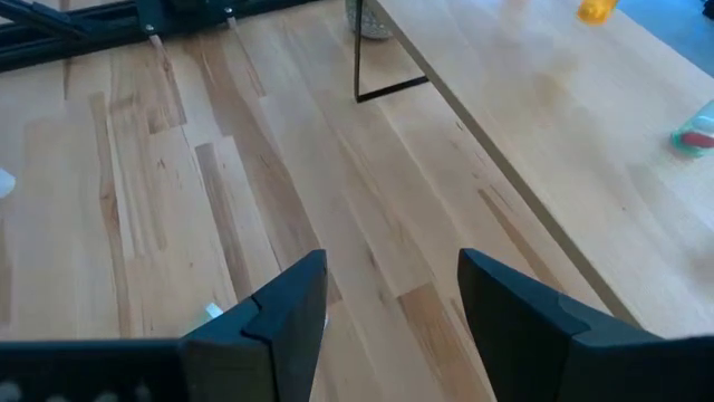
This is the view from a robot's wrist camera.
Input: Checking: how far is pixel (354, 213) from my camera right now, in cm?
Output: It's about 37.1 cm away.
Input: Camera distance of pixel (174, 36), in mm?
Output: Depth: 506 mm.
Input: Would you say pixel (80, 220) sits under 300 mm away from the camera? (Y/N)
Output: N.
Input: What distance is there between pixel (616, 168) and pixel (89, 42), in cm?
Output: 61.2 cm or so.
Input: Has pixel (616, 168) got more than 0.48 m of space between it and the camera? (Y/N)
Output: N.
